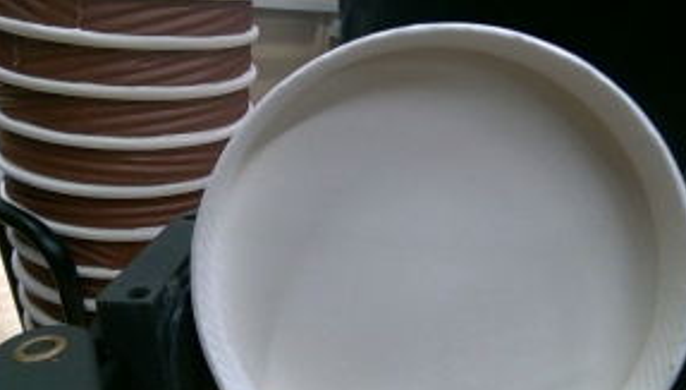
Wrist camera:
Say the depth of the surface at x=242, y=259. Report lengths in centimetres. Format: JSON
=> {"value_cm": 8.2}
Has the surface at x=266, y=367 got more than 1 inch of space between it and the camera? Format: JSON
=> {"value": true}
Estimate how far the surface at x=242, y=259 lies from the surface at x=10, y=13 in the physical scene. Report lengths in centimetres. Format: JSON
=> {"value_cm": 12.0}
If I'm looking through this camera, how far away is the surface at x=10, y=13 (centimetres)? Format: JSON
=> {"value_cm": 15.2}
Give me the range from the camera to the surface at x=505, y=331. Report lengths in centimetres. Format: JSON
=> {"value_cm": 8.2}
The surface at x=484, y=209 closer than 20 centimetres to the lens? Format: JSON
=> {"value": true}
